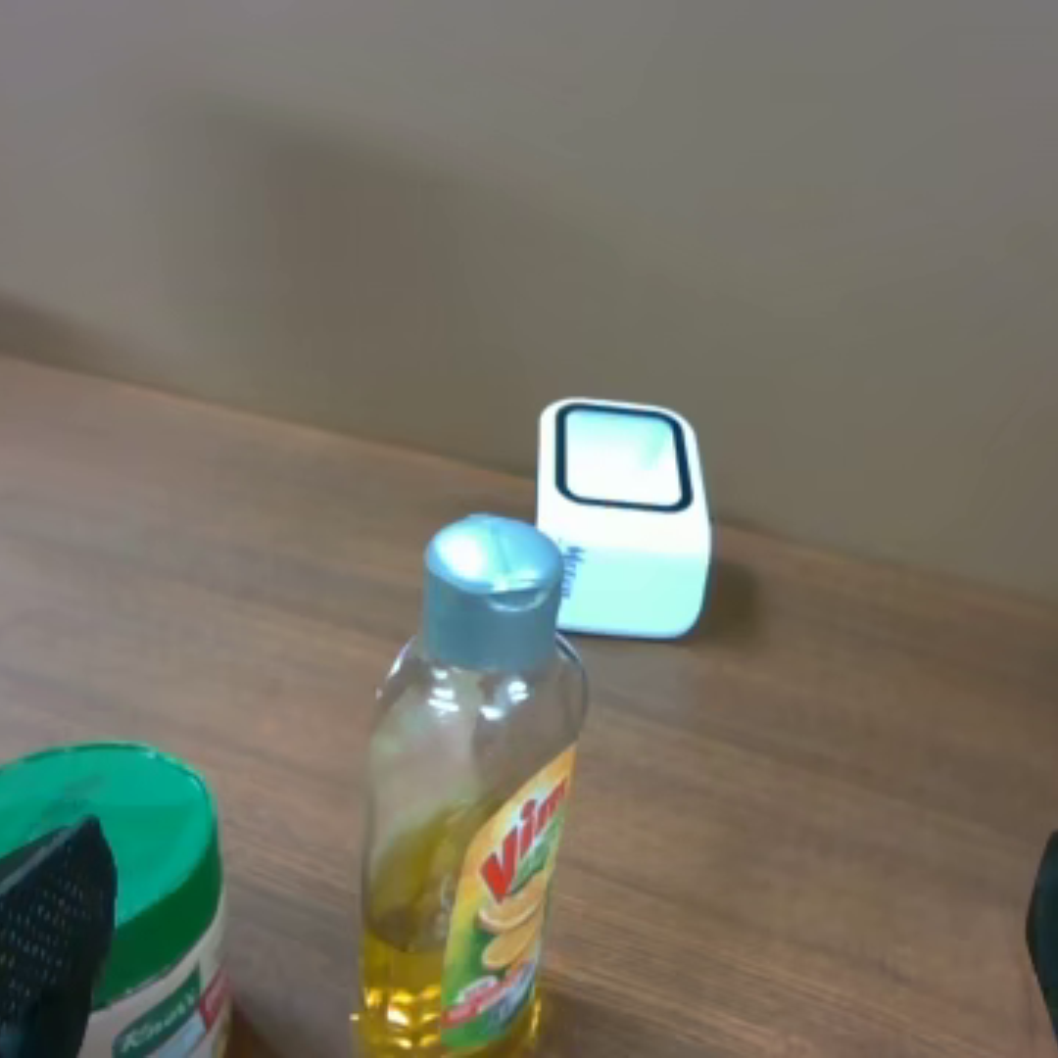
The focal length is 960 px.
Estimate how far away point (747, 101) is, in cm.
52.9
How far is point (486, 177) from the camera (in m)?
0.59
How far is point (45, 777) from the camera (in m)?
0.24
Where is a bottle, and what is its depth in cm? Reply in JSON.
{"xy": [486, 689], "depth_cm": 21.0}
